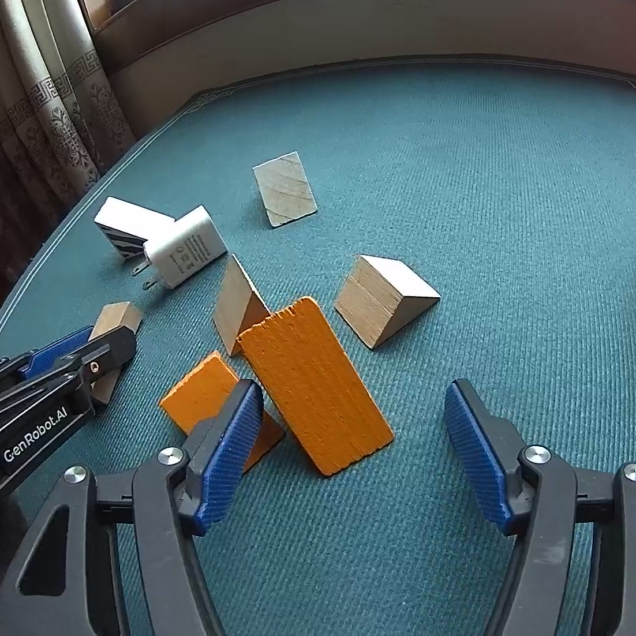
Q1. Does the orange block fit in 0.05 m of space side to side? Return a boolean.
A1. True

